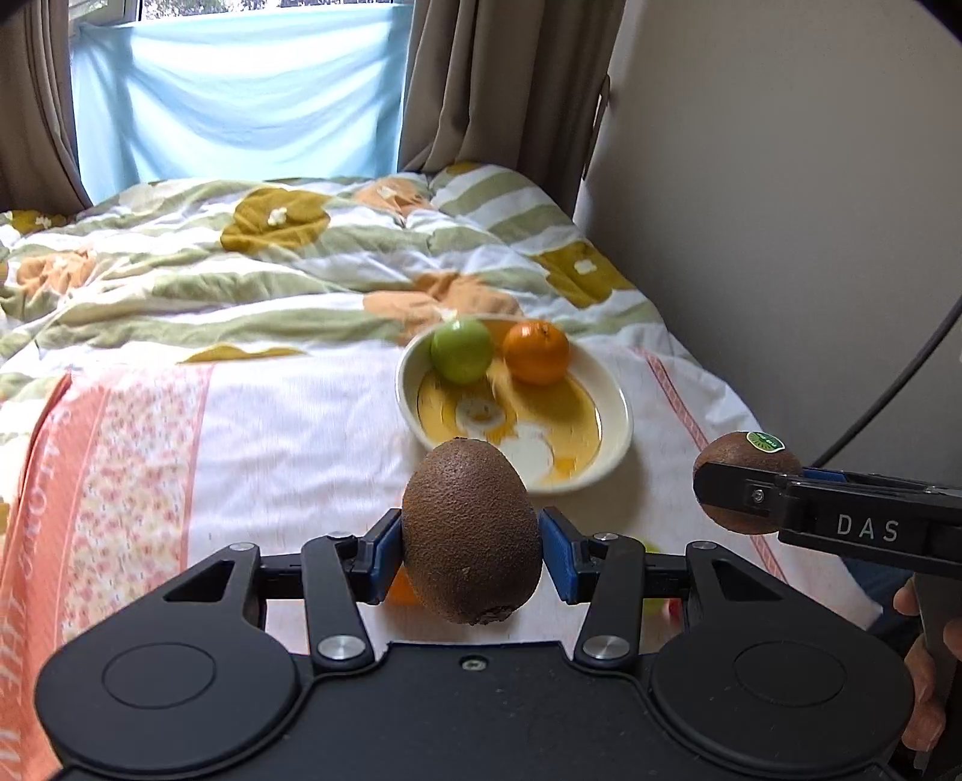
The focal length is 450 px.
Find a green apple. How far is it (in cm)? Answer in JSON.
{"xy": [461, 350], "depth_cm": 36.9}
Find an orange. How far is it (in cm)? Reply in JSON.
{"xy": [536, 352], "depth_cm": 38.0}
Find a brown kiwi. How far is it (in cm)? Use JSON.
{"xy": [472, 531], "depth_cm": 12.5}
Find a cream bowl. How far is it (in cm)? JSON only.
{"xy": [612, 420], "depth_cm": 37.7}
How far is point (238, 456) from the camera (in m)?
0.310
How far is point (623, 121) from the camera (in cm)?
108.6
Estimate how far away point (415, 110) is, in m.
1.065
